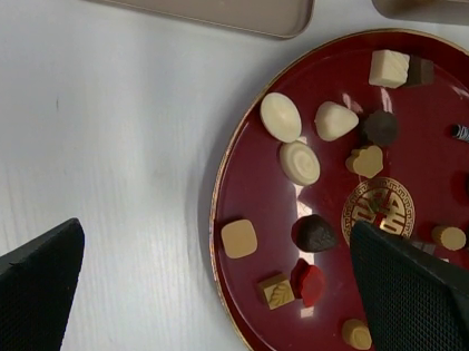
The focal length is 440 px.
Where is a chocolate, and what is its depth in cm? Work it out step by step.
Position in the image: (382, 125)
Opposite edges: (376, 144), (386, 113)
Size in the image = √((386 − 376)² + (144 − 113)²) = 33 px
Actual size ≈ 2.7 cm
Depth = focal length × actual size / size in the image = 440 × 2.7 / 33 = 36.0 cm
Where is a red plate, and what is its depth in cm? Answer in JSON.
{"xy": [295, 340], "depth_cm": 35.5}
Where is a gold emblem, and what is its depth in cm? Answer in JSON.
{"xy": [379, 201], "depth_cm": 36.4}
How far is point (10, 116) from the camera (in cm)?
29.4
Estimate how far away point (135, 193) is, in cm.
31.8
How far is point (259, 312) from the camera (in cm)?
34.4
